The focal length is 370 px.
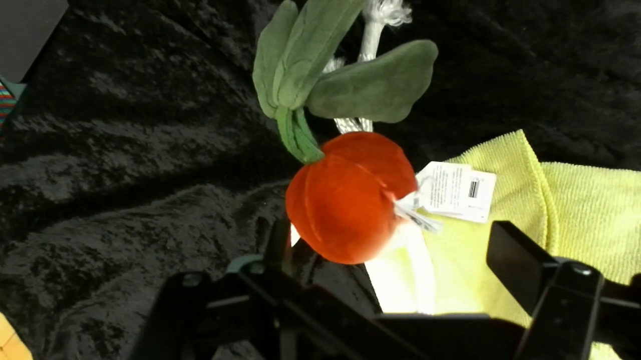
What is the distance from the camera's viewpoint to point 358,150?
7.86 inches

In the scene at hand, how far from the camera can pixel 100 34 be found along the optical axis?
309 millimetres

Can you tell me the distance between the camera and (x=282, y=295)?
0.313 feet

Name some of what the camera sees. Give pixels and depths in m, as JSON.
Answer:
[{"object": "yellow cloth", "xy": [591, 215], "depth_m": 0.202}, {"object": "tomato", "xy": [350, 200], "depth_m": 0.186}]

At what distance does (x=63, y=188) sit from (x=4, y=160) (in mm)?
71

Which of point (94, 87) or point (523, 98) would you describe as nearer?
point (523, 98)

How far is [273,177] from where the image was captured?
0.293 m

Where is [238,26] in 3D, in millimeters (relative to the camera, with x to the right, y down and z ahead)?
(-63, -116, 274)

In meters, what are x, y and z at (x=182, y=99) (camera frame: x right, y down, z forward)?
(-0.115, -0.068, 0.303)

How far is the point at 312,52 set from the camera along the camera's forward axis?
18.9 centimetres

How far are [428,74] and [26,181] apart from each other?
0.391 metres

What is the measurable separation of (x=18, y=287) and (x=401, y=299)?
0.412 meters

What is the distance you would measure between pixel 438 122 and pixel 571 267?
15.4cm

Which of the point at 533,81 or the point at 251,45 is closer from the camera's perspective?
the point at 533,81

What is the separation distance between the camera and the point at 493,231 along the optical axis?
0.515 feet

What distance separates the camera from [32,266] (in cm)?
39.0

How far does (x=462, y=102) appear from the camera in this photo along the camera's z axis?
24.8 cm

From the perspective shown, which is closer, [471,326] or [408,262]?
[471,326]
